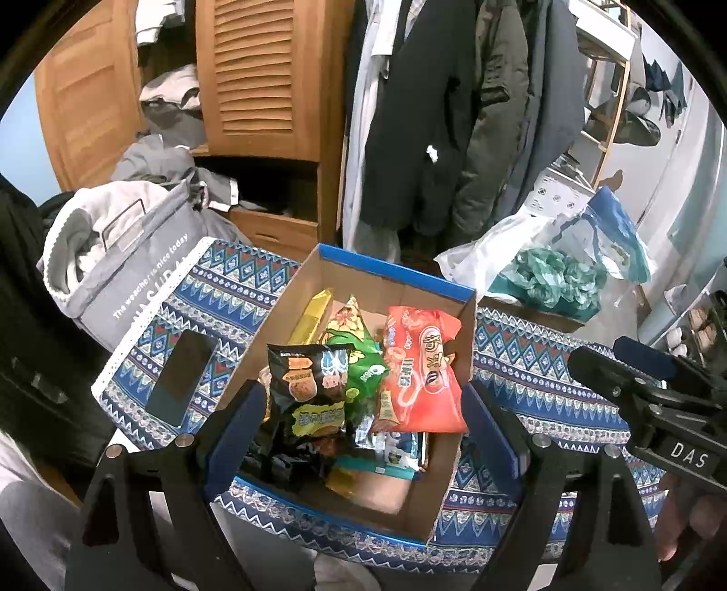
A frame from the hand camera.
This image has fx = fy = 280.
(1) Please compute the straight-line distance between the louvred wooden wardrobe seen at [259, 77] and the dark phone seen at [181, 378]. (Unit: centimetres)
Solution: around 68.3cm
(2) Compare the depth of the gold packet seen at [314, 319] and the green snack bag seen at [359, 359]; which is closer to the camera?
Solution: the green snack bag
(3) Which is closer: the black snack bag seen at [311, 385], the grey laundry bag seen at [131, 272]?
Solution: the black snack bag
(4) Need the camera-distance difference: the louvred wooden wardrobe seen at [259, 77] minus the orange-red snack bag seen at [422, 369]. (Unit: centimetres)
Solution: around 20.7cm
(5) Now determine: the surface at [500, 517] or the surface at [571, 165], which is farther from the camera?
Solution: the surface at [571, 165]
(6) If I'm looking through this camera, how far away is the dark phone seen at [181, 378]? (Unit: centimetres)
Solution: around 34.4cm
